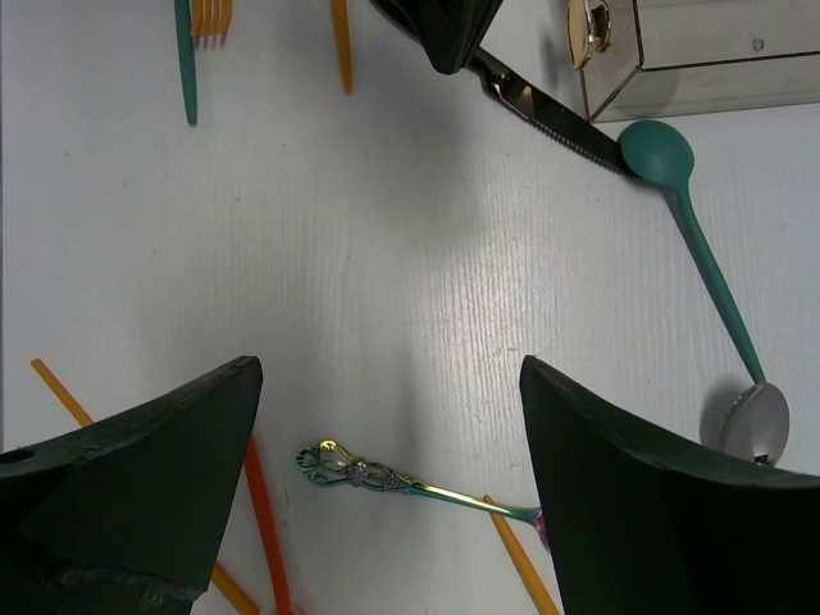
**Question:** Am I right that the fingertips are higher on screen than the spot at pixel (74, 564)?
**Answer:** Yes.

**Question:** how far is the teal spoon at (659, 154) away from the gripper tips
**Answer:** Close to 0.228 m.

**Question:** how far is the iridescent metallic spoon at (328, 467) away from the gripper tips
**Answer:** Close to 0.152 m.

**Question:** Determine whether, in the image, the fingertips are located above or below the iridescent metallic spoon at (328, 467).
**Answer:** In the image, the fingertips are above the iridescent metallic spoon at (328, 467).

